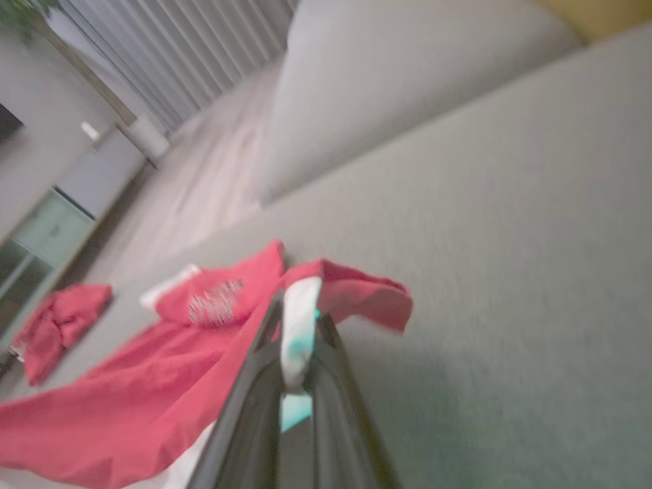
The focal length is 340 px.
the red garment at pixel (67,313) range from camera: 55.9 centimeters
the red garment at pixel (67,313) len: 16.8 centimeters
